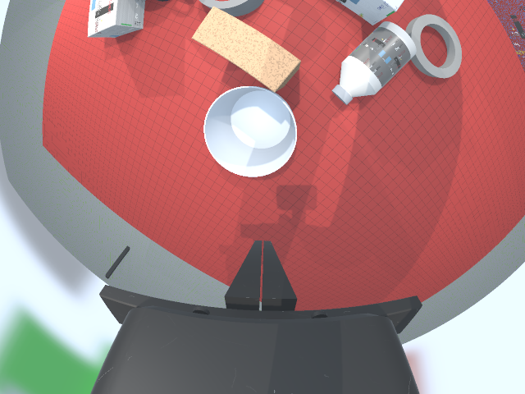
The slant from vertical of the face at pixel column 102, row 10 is 90 degrees.
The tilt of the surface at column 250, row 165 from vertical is 5 degrees.
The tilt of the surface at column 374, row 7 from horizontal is 90 degrees.
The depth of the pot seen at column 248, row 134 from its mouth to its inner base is 8.8 cm.
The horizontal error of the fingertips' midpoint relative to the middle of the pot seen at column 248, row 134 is 4.6 cm.
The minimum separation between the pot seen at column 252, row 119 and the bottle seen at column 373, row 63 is 6.6 cm.
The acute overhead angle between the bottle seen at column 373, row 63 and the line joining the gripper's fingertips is 53 degrees.
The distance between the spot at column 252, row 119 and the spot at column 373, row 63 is 20.7 cm.
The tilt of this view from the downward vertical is 33 degrees.
